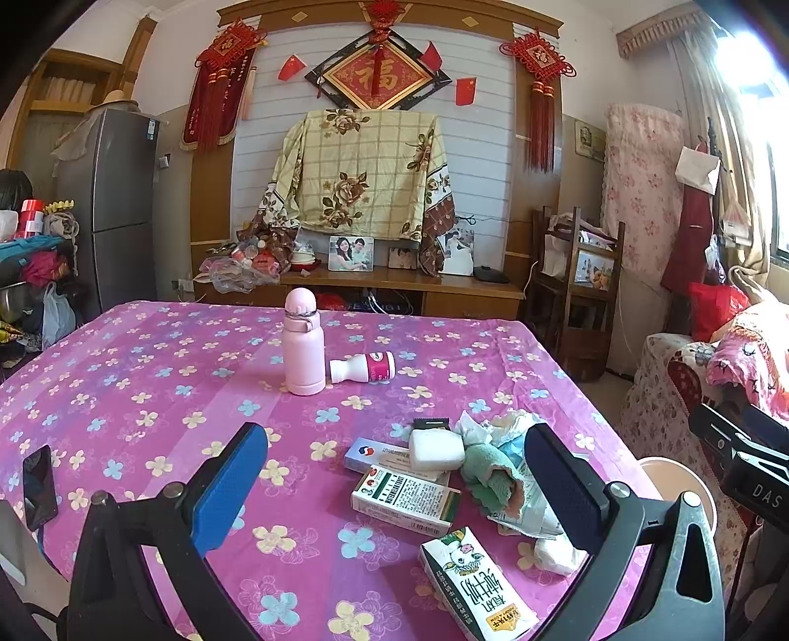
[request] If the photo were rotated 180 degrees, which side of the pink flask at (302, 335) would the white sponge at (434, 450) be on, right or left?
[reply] left
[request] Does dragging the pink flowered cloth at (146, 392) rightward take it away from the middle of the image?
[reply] no
